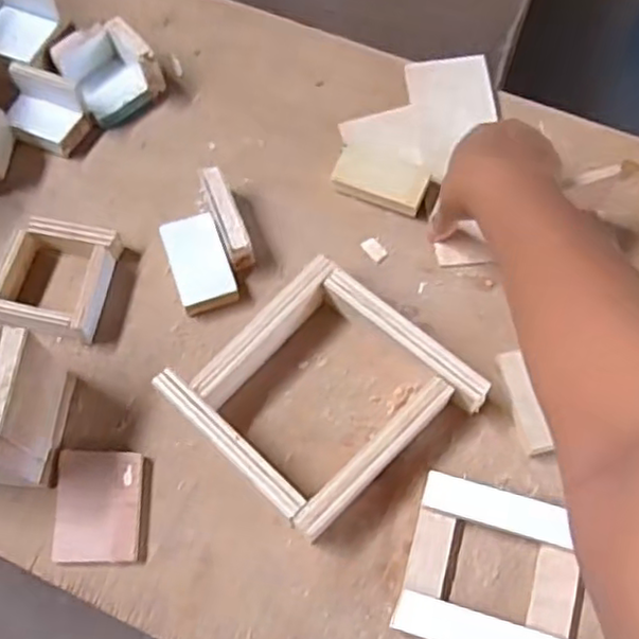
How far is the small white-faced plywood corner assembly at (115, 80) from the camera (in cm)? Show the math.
Edges: (75, 31), (134, 117)
True span: about 9.2 cm
Span in the image = sqrt((134 - 75)^2 + (117 - 31)^2) = 104 px
Focal length: about 700 px
Depth = focal length * true span / span in the image = 700 * 9.2 / 104 = 61.9 cm
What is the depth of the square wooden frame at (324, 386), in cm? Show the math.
Edges: (233, 467), (413, 322)
True span: about 16.7 cm
Span in the image = sqrt((413 - 233)^2 + (467 - 322)^2) = 231 px
Depth = focal length * true span / span in the image = 700 * 16.7 / 231 = 50.6 cm
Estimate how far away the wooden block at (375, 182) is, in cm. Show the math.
Edges: (335, 163), (429, 195)
True span: about 8.2 cm
Span in the image = sqrt((429 - 335)^2 + (195 - 163)^2) = 99 px
Depth = focal length * true span / span in the image = 700 * 8.2 / 99 = 58.0 cm
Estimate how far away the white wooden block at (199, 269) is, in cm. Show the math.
Edges: (185, 217), (215, 308)
True span: about 7.6 cm
Span in the image = sqrt((215 - 185)^2 + (308 - 217)^2) = 96 px
Depth = focal length * true span / span in the image = 700 * 7.6 / 96 = 55.4 cm
